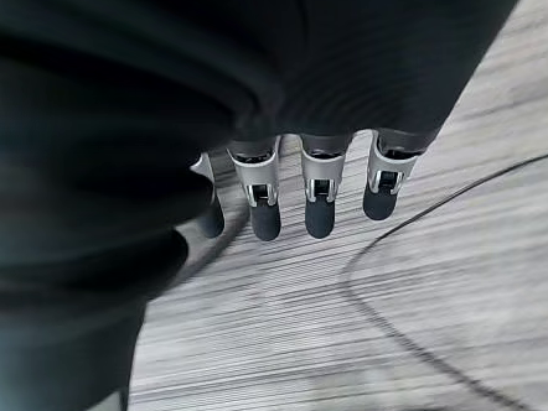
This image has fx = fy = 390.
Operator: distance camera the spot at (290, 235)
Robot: The depth is 617 millimetres.
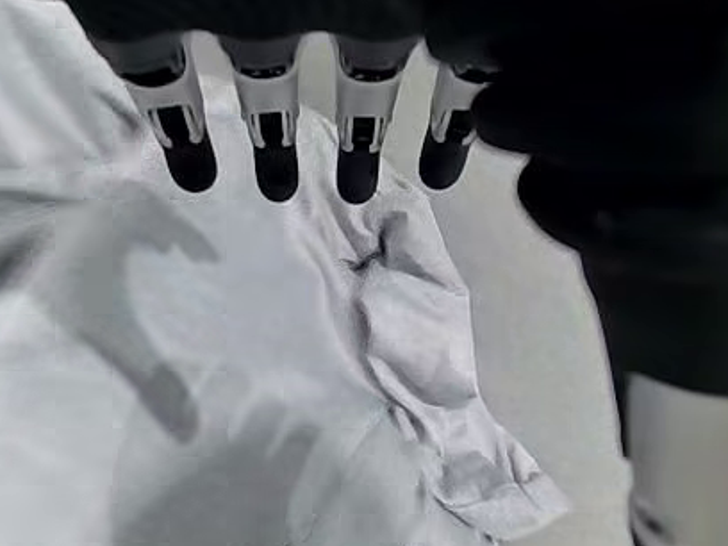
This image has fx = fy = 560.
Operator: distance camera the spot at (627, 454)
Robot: The depth is 94 millimetres.
